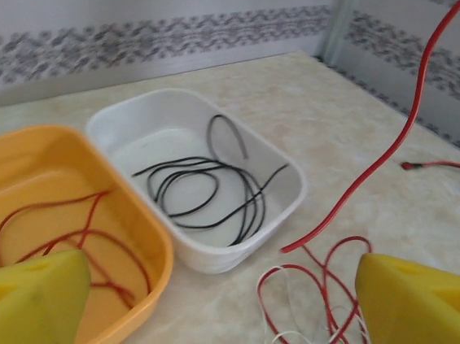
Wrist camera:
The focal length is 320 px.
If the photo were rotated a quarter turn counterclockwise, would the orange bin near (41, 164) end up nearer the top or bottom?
bottom

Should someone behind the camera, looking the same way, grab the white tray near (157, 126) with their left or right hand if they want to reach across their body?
right

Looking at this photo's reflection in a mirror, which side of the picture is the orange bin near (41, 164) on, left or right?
right

